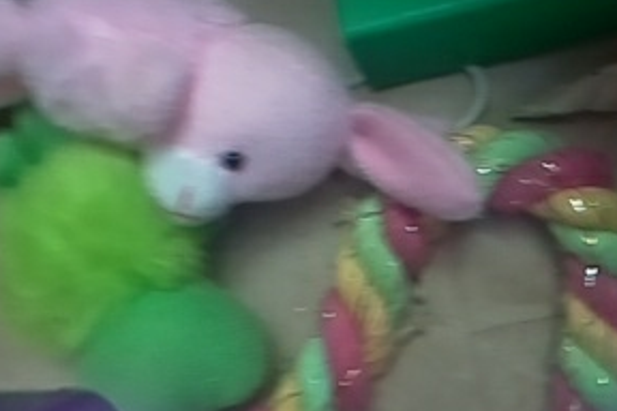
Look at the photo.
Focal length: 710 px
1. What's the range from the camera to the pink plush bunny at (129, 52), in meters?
0.115 meters.
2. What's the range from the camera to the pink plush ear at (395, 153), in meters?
0.128 meters.
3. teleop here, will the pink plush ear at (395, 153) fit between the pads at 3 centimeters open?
yes
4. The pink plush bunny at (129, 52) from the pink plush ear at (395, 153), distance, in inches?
Close to 1.9 inches.
